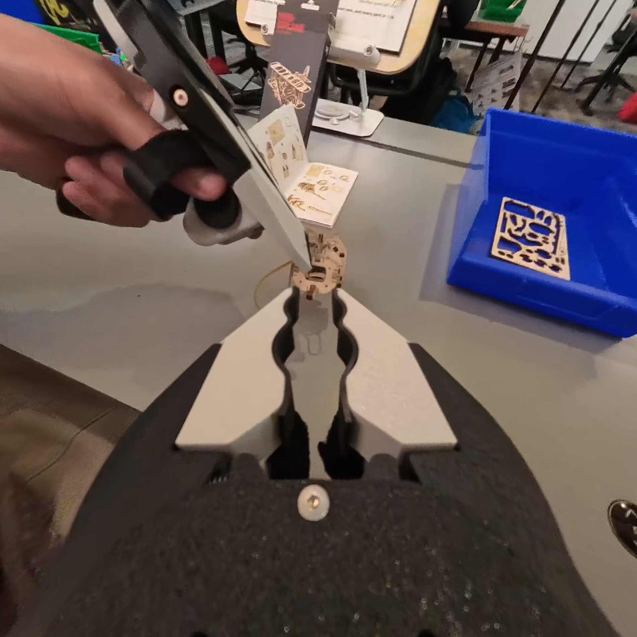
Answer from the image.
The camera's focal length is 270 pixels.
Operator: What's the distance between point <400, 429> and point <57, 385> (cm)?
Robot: Around 32.4 centimeters.
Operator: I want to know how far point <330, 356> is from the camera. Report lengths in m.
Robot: Around 0.244 meters.
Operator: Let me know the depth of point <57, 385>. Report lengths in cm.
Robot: Around 25.0 centimeters.
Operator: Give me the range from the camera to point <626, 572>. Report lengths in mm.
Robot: Around 167 millimeters.
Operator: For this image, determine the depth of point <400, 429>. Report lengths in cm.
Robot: Around 6.7 centimeters.
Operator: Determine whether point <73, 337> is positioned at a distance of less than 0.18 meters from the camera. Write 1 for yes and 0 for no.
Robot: 0
